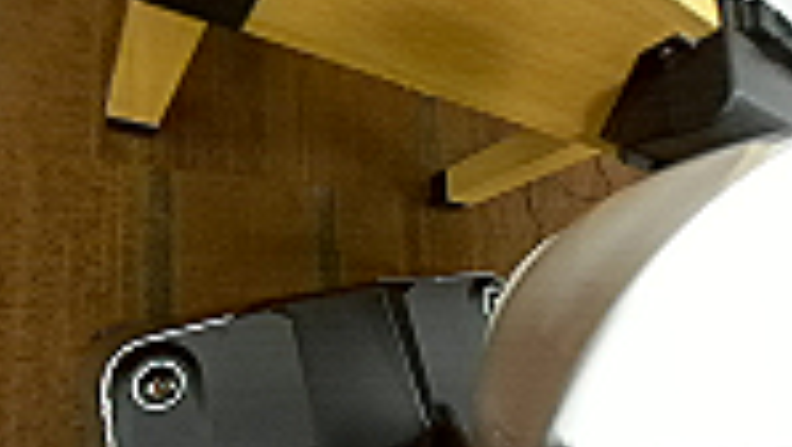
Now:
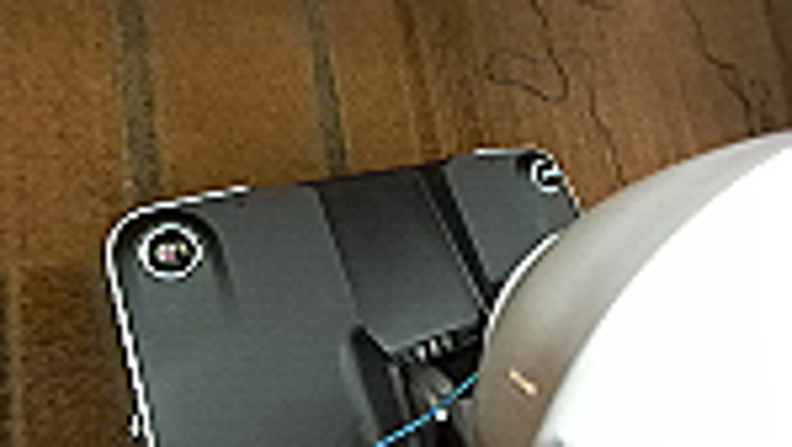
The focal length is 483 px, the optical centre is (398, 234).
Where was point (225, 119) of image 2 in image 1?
[214, 215]
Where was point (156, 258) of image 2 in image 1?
[145, 391]
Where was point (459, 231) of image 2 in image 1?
[413, 353]
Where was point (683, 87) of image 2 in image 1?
hidden
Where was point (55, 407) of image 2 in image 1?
out of view
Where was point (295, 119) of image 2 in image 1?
[277, 215]
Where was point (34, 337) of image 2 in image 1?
[14, 423]
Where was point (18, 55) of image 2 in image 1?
[28, 153]
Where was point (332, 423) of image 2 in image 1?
out of view
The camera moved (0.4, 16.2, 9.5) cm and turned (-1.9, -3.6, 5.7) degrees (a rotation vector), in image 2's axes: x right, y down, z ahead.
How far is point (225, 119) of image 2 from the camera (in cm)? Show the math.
In image 1: (214, 215)
Lens distortion: small
Corrected for the turn = (214, 215) rotated by (1.9, 3.6, -5.7) degrees = (246, 216)
Disparity in y = 216 - 119 = 97 px
Pixels from centre = 216 - 234 = -18 px
Depth = (focal length * move down - pixels from centre * move ahead) / disparity = (483 * 16.2 - (-18) * 9.5) / 97 = (7824.6 - (-171)) / 97 = 7995.6 / 97 = 82.4 cm
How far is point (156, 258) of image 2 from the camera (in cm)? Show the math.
In image 1: (145, 391)
Lens distortion: small
Corrected for the turn = (145, 391) rotated by (1.9, 3.6, -5.7) degrees = (200, 391)
Disparity in y = 391 - 258 = 133 px
Pixels from centre = 391 - 234 = 157 px
Depth = (focal length * move down - pixels from centre * move ahead) / disparity = (483 * 16.2 - 157 * 9.5) / 133 = (7824.6 - 1491.5) / 133 = 6333.1 / 133 = 47.6 cm
